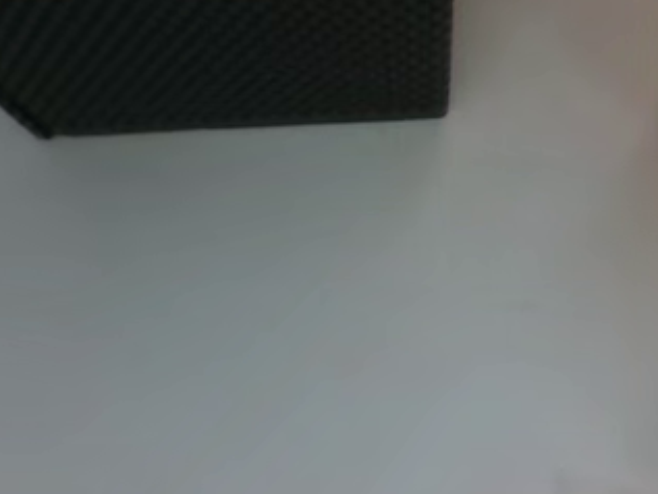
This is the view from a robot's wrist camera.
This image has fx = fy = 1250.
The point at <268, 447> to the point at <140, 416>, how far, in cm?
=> 2.2 cm
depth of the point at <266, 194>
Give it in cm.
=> 21.1 cm
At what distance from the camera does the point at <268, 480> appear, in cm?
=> 20.1 cm
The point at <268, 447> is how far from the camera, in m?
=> 0.202 m
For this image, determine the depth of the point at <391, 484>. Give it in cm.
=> 19.9 cm
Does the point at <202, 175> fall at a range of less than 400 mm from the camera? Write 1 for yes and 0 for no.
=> 1
